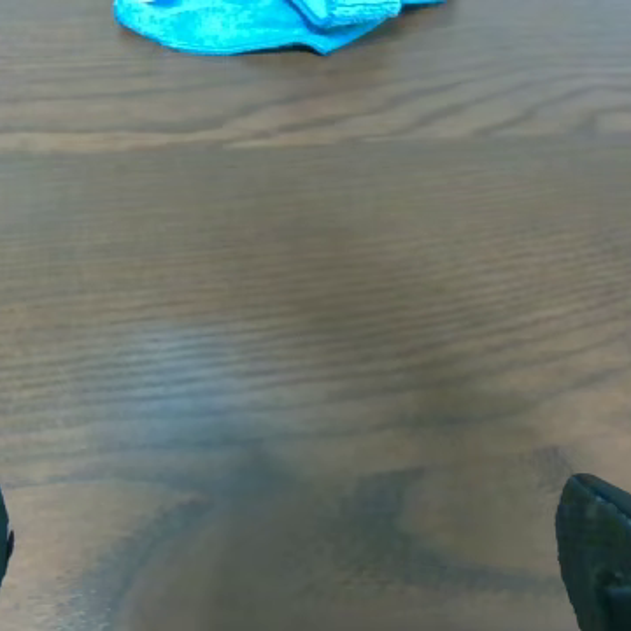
Is the cloth seen at x=233, y=35 inside 60cm of the manipulator's finger tips?
[a] Yes
[b] No
a
